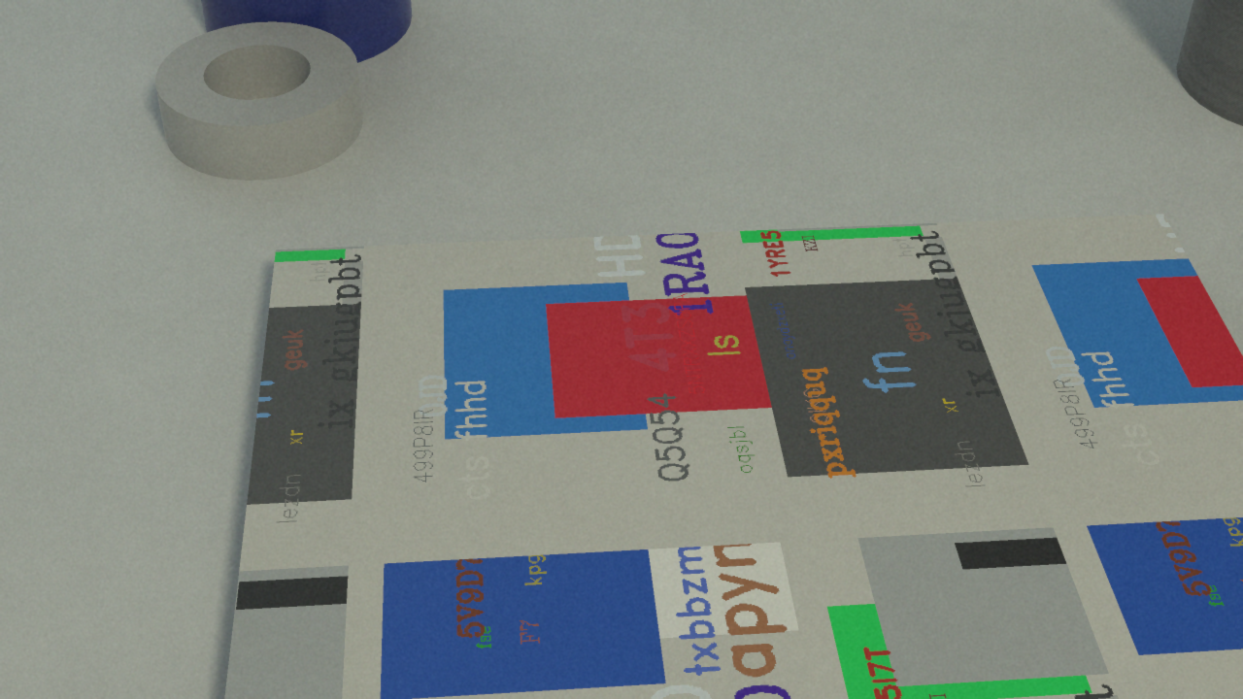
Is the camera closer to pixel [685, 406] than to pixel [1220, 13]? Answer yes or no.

yes

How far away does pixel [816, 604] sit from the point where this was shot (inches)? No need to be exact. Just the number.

14

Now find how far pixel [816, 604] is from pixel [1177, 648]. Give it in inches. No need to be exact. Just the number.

3

